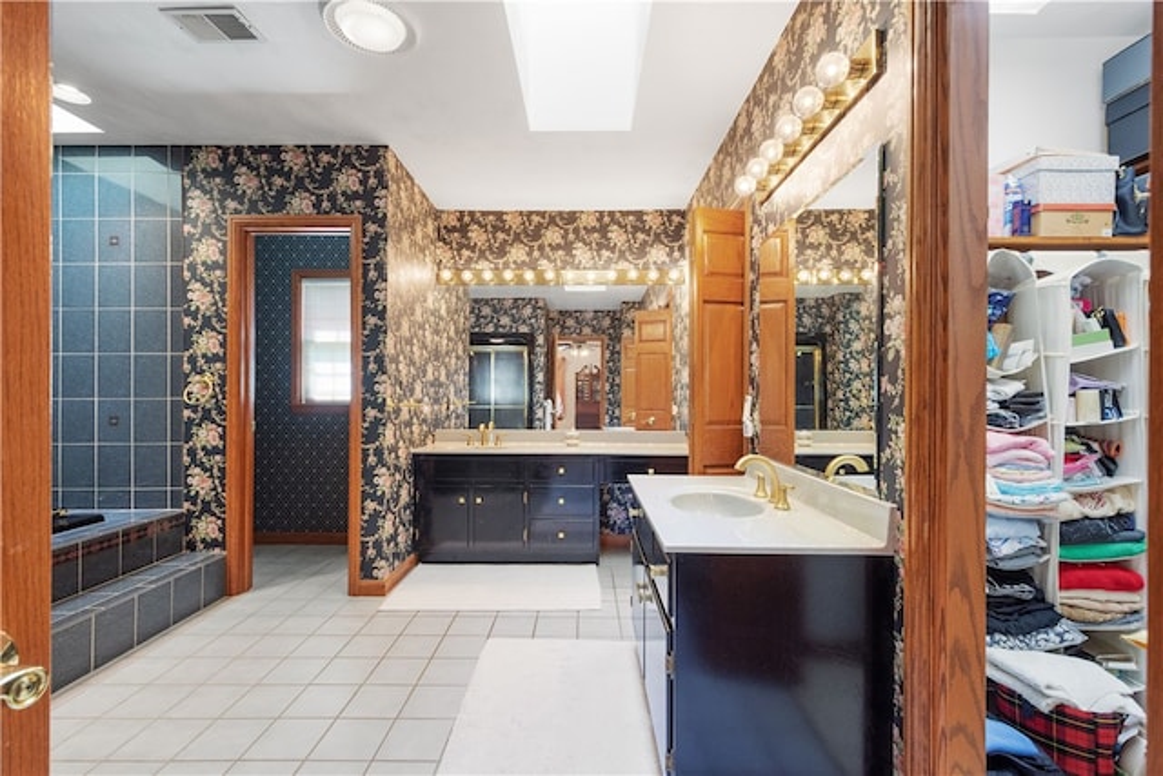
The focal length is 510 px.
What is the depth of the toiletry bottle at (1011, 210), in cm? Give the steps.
Edge pixels: (1013, 177), (1011, 236)
Actual size ≈ 21.9 cm
Apparent size = √((1013 - 1011)² + (236 - 177)²) = 59 px
Distance from the camera = focal length · actual size / apparent size = 510 · 21.9 / 59 = 189.3 cm
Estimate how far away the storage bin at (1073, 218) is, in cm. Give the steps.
Edge pixels: (1031, 220), (1113, 220)
Actual size ≈ 30.0 cm
Apparent size = 1113 - 1031 = 82 px
Distance from the camera = focal length · actual size / apparent size = 510 · 30.0 / 82 = 186.6 cm
